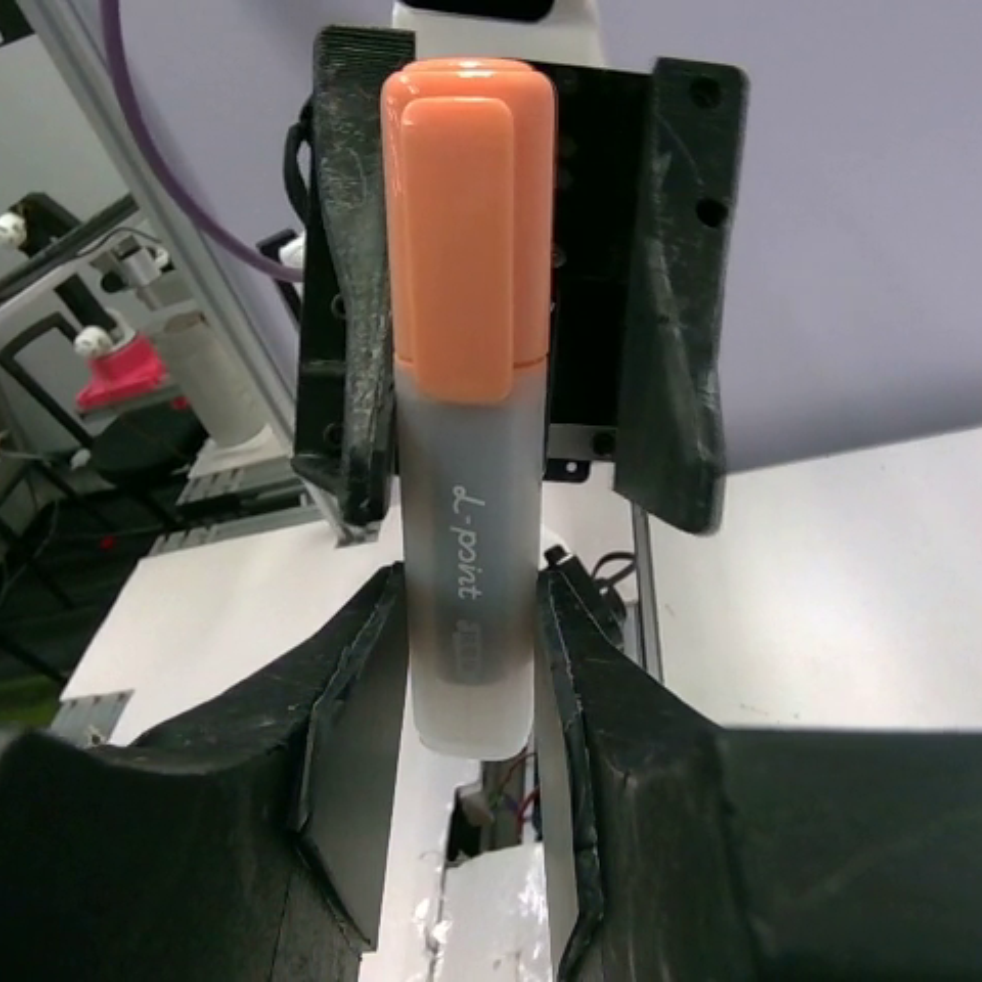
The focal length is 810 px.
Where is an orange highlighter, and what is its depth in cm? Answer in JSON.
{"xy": [469, 123], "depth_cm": 10.4}
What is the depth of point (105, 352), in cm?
131.2
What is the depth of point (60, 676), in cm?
207.8
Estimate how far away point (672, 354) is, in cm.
14.3
